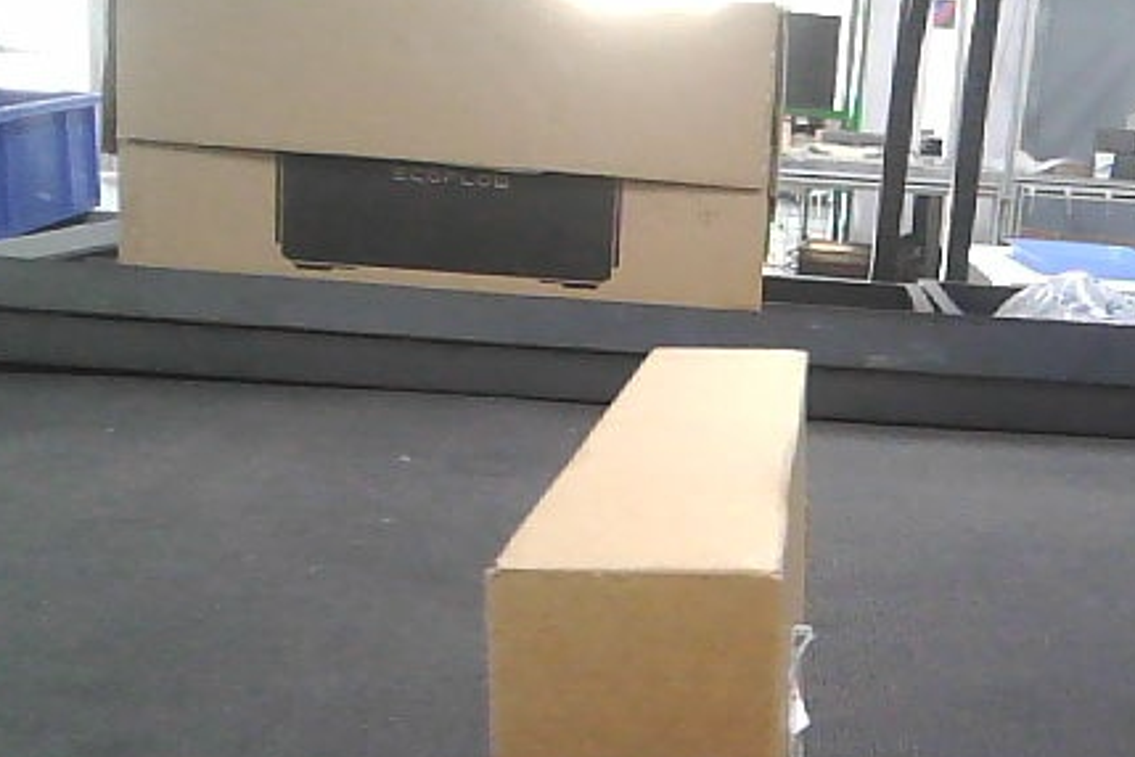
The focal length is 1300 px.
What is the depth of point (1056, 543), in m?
0.733
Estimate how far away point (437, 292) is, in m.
0.937
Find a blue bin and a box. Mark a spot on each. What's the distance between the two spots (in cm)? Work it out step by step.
Blue bin: pixel (14, 165), depth: about 167.5 cm
Box: pixel (342, 125), depth: about 93.2 cm
Difference in the image plane: about 67.3 cm
Depth difference = 167.5 - 93.2 = 74.3 cm
Straight-line distance = sqrt(difference in the image plane^2 + depth difference^2) = sqrt(67.3^2 + 74.3^2) = 100.2 cm
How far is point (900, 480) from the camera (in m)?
0.834
